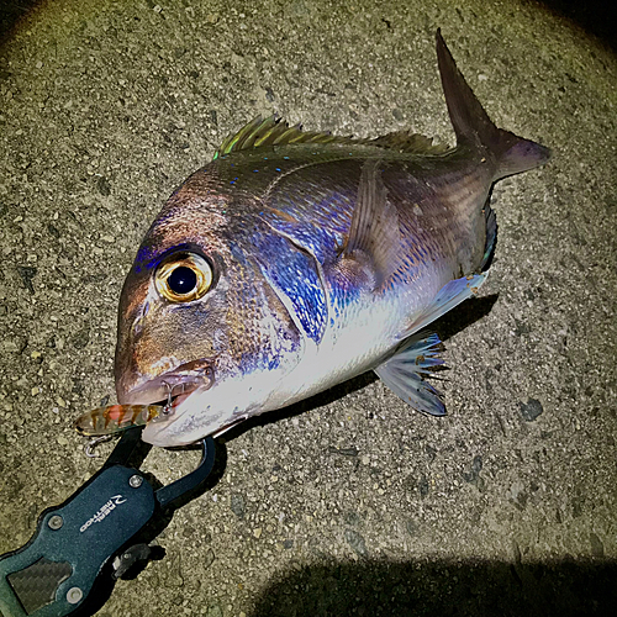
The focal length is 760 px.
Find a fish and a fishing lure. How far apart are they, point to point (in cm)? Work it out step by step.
Fish: at (311, 268), depth ≈ 38.1 cm
Fishing lure: at (117, 418), depth ≈ 35.8 cm
Gap in the image plane ≈ 11.6 cm
Depth gap = 38.1 - 35.8 = 2.3 cm
Total distance = sqrt(gap in the image plane^2 + depth gap^2) = sqrt(11.6^2 + 2.3^2) = 11.8 cm
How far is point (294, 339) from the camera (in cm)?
36.8
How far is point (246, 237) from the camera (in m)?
0.378
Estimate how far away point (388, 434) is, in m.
0.486
